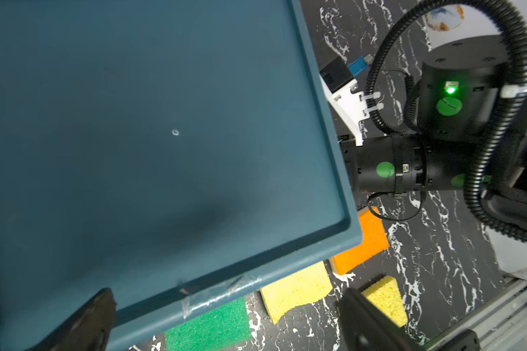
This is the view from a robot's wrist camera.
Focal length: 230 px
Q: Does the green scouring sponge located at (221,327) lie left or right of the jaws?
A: That's left.
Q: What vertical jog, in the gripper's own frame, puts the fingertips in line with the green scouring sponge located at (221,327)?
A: It's 9.4 in down in the gripper's frame.
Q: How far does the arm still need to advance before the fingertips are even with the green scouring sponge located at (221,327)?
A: Looks like 5.1 in.
